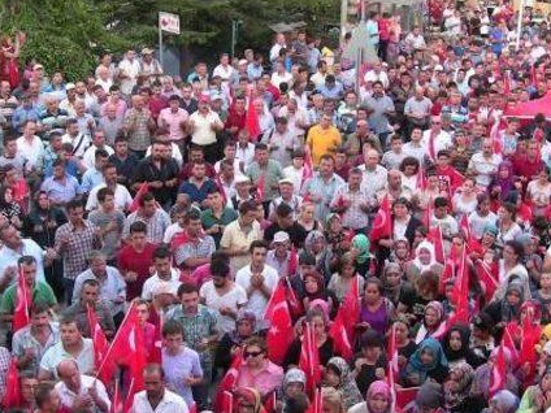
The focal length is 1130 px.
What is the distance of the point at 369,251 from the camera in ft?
36.9

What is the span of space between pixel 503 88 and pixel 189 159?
6147mm

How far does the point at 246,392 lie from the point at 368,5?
2060 cm

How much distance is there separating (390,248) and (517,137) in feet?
13.0

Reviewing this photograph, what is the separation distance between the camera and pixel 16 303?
9123mm

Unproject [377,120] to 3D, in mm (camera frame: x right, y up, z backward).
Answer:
(1415, 1199, -15690)

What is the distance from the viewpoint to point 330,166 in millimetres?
12065

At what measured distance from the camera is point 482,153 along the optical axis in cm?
1307

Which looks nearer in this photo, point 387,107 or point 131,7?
point 387,107

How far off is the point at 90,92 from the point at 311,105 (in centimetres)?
303

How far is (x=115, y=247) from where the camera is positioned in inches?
428

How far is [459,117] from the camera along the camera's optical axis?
1602 cm

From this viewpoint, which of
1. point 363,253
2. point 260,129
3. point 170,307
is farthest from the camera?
point 260,129

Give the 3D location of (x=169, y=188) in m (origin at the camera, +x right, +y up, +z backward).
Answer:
(-1.17, 0.19, -12.59)

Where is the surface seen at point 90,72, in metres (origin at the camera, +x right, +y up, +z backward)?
(-3.31, 2.40, -20.30)

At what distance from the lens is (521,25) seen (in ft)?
89.6

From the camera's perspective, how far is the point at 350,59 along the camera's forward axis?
18691 millimetres

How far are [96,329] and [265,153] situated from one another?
14.7 ft

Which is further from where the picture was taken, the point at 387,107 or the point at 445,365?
the point at 387,107

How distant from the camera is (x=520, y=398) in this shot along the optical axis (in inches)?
321

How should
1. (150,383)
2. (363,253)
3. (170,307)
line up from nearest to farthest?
(150,383), (170,307), (363,253)

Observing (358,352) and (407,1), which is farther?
(407,1)

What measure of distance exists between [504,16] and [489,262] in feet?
67.9
